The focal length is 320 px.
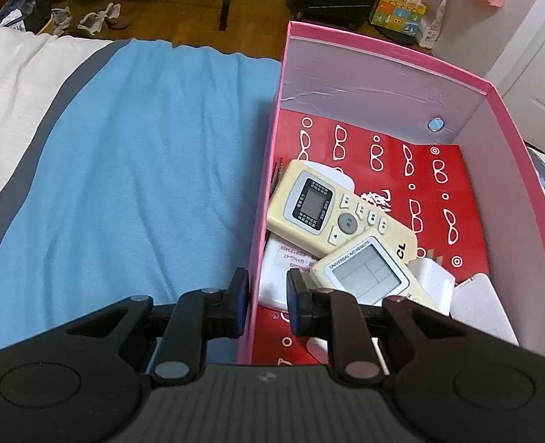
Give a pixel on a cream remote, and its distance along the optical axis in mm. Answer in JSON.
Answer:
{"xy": [322, 206], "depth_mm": 222}

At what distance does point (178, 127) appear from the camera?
0.284m

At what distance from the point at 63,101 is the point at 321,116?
0.269 metres

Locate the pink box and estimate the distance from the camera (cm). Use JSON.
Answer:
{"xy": [391, 75], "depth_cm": 25.7}

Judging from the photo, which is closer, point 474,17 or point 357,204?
point 357,204

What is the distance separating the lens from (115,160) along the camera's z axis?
0.840 feet

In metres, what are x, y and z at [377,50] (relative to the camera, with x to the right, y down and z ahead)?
(0.090, -0.144, 0.238)

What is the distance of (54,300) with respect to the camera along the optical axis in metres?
0.193

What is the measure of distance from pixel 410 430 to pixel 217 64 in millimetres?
374

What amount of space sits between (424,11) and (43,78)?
5.531 feet

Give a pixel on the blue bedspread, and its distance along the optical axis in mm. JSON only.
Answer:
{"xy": [122, 175], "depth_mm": 250}

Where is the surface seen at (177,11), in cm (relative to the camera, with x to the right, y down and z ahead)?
(-39.5, -87.4, 111.8)

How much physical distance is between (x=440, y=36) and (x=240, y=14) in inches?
40.44

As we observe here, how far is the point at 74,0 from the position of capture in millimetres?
1042

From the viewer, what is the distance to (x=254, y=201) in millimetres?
260

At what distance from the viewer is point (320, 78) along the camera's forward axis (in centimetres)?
26.7

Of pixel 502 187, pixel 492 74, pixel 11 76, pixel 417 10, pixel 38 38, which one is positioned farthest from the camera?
pixel 417 10

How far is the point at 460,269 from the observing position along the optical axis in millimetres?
235

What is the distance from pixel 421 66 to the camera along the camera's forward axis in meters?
0.244

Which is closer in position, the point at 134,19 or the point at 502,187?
the point at 502,187
